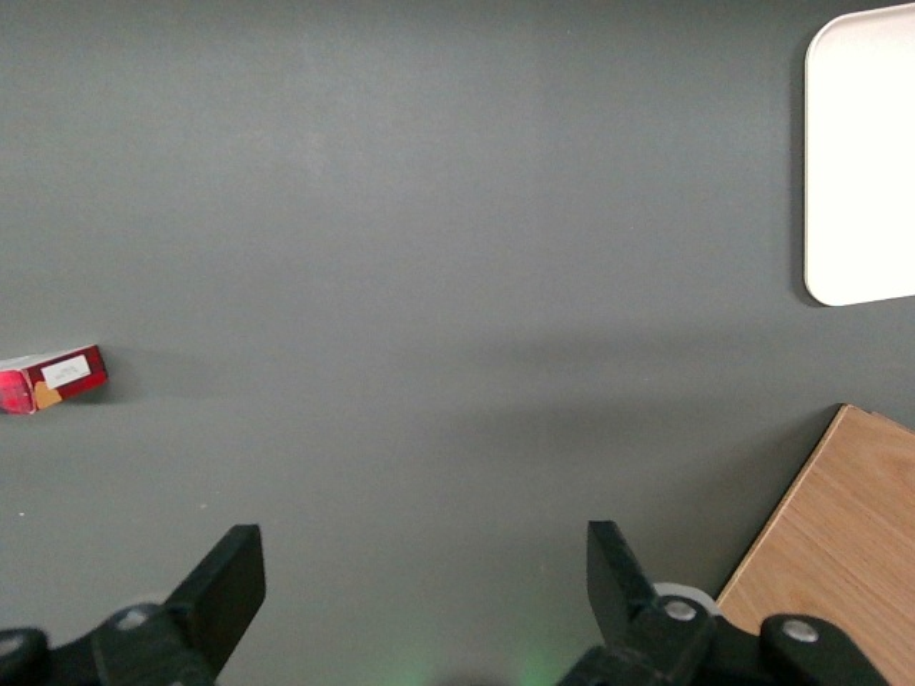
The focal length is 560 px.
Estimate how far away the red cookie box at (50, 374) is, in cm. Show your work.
True span ≈ 4.7 cm
Endpoints: (47, 354), (55, 403)
Span in the image = √((55 - 47)² + (403 - 354)²) = 50 px
Distance = focal length × true span / span in the image = 560 × 4.7 / 50 = 52.6 cm
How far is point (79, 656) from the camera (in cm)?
10.1
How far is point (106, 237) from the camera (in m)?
0.55
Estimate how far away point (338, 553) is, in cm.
63.7
